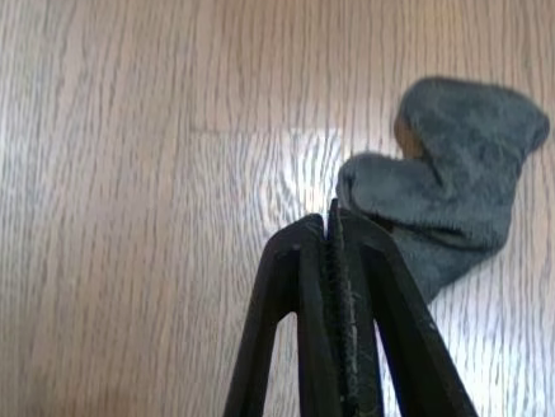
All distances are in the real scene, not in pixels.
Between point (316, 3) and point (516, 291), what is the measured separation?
295mm

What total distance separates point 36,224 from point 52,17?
0.600ft

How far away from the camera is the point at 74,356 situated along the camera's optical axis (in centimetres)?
64.0

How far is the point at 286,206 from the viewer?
66.1 cm

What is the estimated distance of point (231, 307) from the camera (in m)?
0.651

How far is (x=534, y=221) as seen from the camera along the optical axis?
2.195 ft

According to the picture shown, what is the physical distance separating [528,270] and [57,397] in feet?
1.279

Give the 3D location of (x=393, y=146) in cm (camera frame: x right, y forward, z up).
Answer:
(9.3, 68.2, 5.2)

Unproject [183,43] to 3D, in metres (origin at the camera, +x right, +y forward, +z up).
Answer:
(-0.083, 0.705, 0.141)

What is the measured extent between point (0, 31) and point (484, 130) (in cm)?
41.5

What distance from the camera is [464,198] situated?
0.616m

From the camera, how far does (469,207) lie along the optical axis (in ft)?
2.020

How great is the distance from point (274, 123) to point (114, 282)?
186 millimetres

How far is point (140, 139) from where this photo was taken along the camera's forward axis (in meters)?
0.684

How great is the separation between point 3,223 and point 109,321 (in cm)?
12.2

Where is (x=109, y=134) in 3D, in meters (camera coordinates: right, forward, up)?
(-0.143, 0.685, 0.063)

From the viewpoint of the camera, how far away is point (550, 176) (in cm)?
67.9

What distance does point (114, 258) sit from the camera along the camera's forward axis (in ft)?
2.162
